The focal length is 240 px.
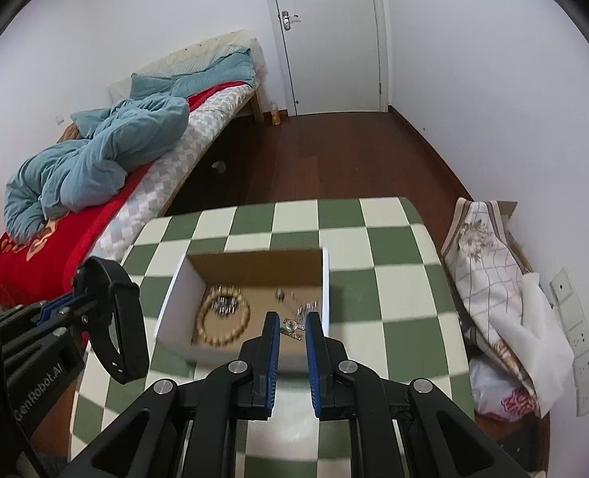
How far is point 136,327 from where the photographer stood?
0.106 meters

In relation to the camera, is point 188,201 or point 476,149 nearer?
point 476,149

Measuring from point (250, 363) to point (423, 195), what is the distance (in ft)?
4.147

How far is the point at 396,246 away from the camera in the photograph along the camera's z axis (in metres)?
0.342

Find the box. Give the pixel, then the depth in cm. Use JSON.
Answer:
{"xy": [175, 300], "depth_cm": 25.6}

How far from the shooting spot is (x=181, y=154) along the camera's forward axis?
0.735m

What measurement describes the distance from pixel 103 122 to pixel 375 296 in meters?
1.469

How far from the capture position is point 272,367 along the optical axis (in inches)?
3.03

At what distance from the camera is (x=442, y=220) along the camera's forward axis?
3.224 ft

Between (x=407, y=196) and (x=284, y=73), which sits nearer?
(x=407, y=196)

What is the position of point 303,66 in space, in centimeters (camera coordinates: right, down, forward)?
(7.6, -149.3, 172.4)

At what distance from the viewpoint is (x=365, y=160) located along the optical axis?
1389 mm

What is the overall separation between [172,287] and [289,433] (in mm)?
208

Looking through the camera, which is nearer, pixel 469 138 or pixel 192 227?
pixel 192 227

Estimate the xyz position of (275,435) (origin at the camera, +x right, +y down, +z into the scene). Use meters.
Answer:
(-0.019, 0.201, 0.192)

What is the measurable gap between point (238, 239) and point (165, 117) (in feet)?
1.547

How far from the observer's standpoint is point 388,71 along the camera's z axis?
167.2 centimetres

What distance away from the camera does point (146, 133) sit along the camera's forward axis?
51.8cm

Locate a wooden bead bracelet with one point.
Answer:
[224,318]
